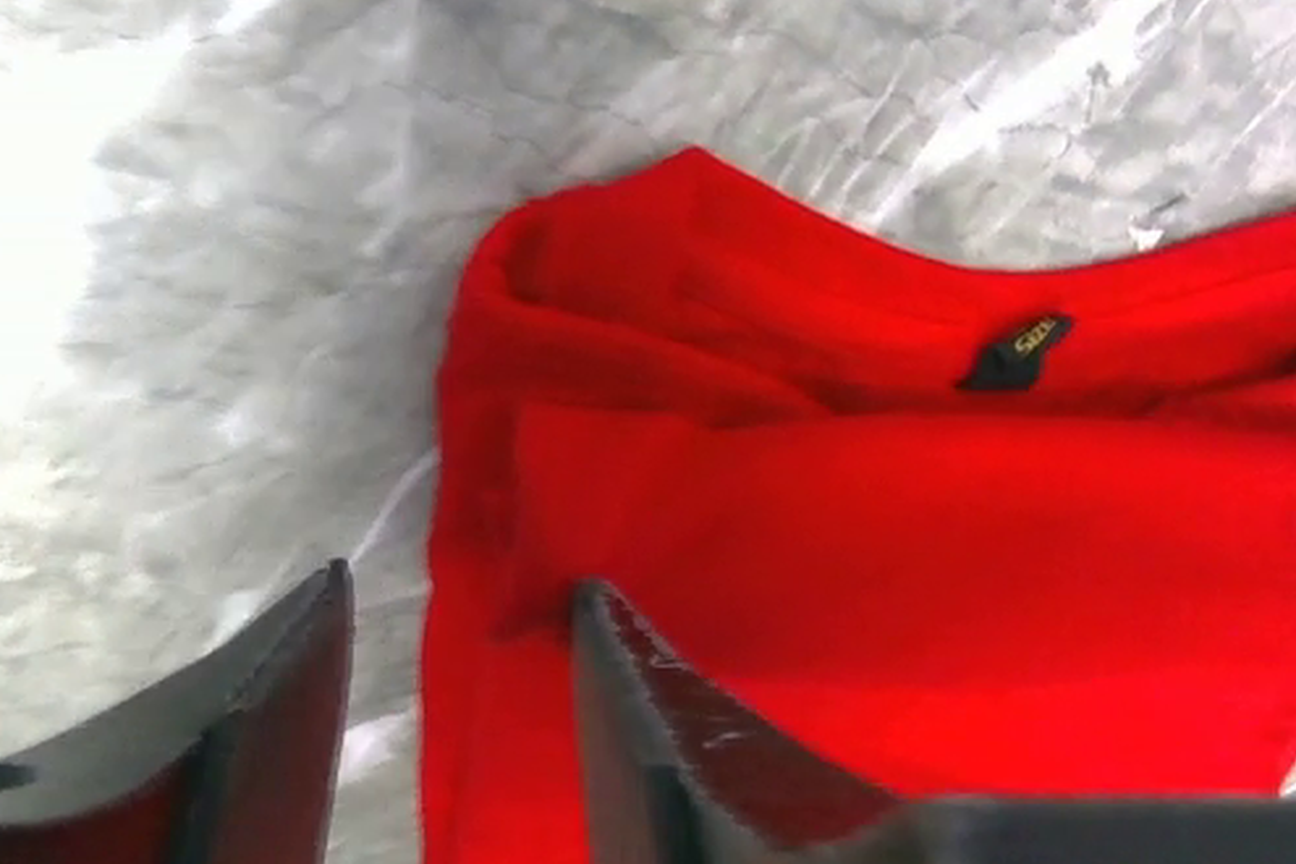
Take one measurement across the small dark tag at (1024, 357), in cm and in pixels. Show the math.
True span ≈ 2.1 cm
Edge pixels: (966, 388), (1064, 337)
Apparent span = √((1064 − 966)² + (388 − 337)²) = 110 px
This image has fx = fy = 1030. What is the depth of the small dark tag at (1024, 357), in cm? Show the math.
Depth = focal length × true span ÷ apparent span = 1030 × 2.1 ÷ 110 = 19.7 cm
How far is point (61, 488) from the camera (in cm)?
17.2
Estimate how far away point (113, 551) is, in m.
0.180
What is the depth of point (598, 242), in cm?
16.4
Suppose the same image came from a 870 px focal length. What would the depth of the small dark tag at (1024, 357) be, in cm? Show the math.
Depth = focal length × true span ÷ apparent span = 870 × 2.1 ÷ 110 = 16.6 cm
